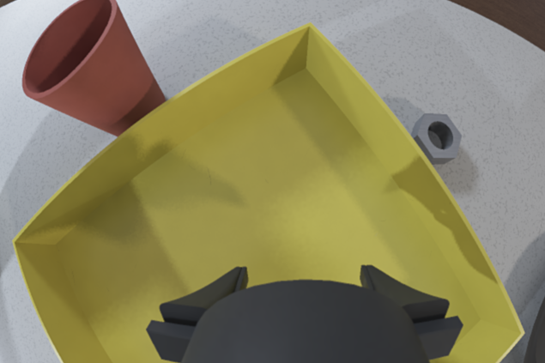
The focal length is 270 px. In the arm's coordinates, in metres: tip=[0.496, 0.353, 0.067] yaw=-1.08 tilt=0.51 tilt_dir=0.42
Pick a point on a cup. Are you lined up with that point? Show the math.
Cup: pixel (103, 75)
Spot straight below the gripper: (301, 265)
Gap right in the picture ≈ -0.097 m
Gap up in the picture ≈ 0.089 m
Picture right, in the arm's axes = (cos(yaw), sin(yaw)) = (cos(-1.08), sin(-1.08)) = (0.471, -0.882)
Picture up, in the arm's axes = (-sin(yaw), cos(yaw)) = (0.882, 0.471)
Move = gap right * picture right + gap up * picture up = -0.097 * (0.471, -0.882) + 0.089 * (0.882, 0.471) = (0.033, 0.127) m
New position = tip + move = (0.496, 0.353) + (0.033, 0.127) = (0.529, 0.480) m
Distance to move = sqrt(0.033^2 + 0.127^2) = 0.131 m
Lined up (within 0.02 m)? 0.131 >= 0.02, so no
